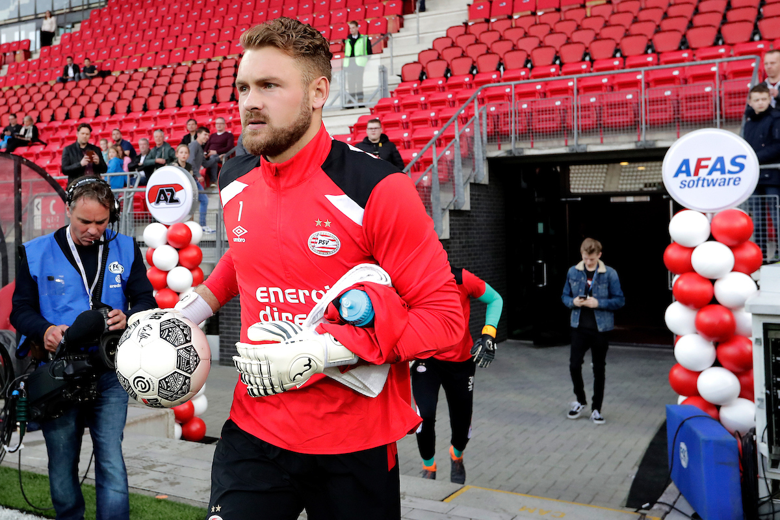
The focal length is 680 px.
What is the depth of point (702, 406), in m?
5.641
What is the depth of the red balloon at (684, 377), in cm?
582.0
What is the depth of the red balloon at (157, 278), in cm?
740.6
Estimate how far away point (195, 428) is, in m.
7.105
